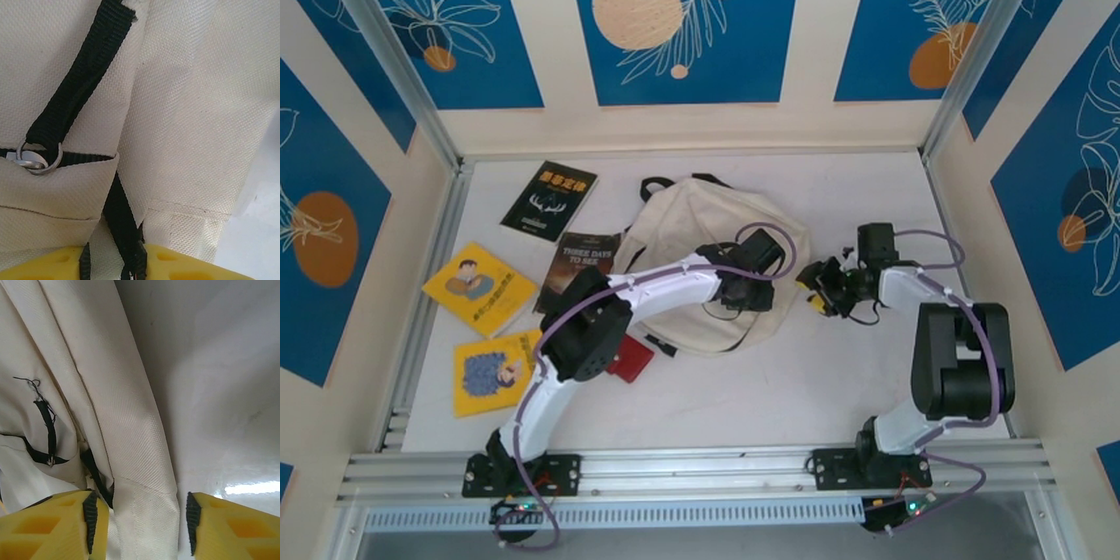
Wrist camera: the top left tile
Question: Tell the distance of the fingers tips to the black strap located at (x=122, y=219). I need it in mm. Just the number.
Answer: 14

